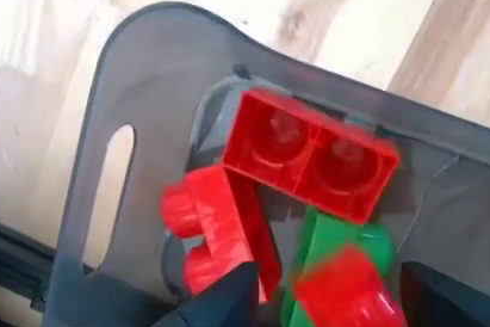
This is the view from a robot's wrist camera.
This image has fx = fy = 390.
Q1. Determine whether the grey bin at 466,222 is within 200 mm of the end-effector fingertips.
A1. Yes.

